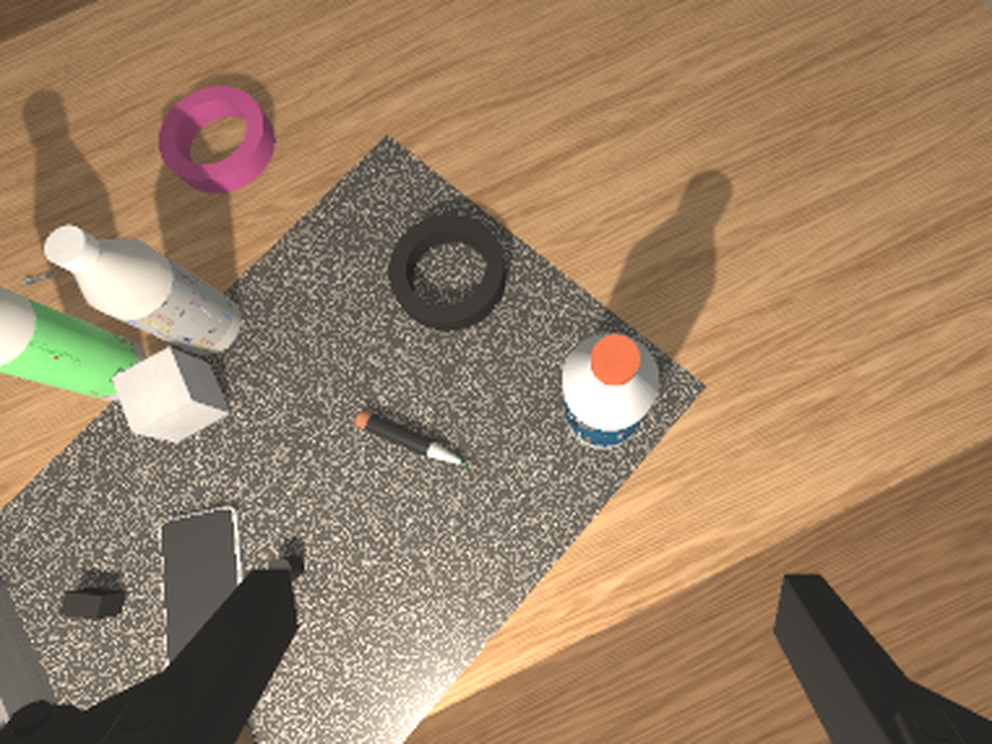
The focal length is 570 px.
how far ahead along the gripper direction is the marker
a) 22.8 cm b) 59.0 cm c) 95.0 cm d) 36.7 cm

d

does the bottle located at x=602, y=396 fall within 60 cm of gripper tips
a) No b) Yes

b

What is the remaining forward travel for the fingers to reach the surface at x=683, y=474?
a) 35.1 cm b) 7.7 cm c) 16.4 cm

a

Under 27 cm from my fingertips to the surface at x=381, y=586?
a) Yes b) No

b

